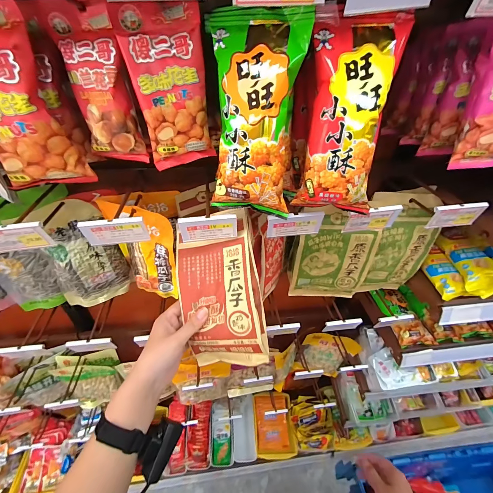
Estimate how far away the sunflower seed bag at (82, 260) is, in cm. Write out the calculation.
Endpoints: (71, 219), (104, 301)
Real size ≈ 17.9 cm
Size in pixels = sqrt((104 - 71)^2 + (301 - 219)^2) = 88 px
Focal length ≈ 270 px
Depth = focal length * real size / size in pixels = 270 * 17.9 / 88 = 54.9 cm
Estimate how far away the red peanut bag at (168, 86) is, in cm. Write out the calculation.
Endpoints: (150, 2), (196, 160)
Real size ≈ 19.2 cm
Size in pixels = sqrt((196 - 150)^2 + (160 - 2)^2) = 165 px
Depth = focal length * real size / size in pixels = 270 * 19.2 / 165 = 31.4 cm
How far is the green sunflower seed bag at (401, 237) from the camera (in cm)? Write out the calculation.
Endpoints: (409, 190), (394, 289)
Real size ≈ 21.0 cm
Size in pixels = sqrt((409 - 394)^2 + (289 - 190)^2) = 100 px
Depth = focal length * real size / size in pixels = 270 * 21.0 / 100 = 56.7 cm
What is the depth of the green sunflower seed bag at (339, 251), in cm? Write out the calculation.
Endpoints: (295, 237), (381, 237)
Real size ≈ 17.5 cm
Size in pixels = 381 - 295 = 86 px
Depth = focal length * real size / size in pixels = 270 * 17.5 / 86 = 54.9 cm
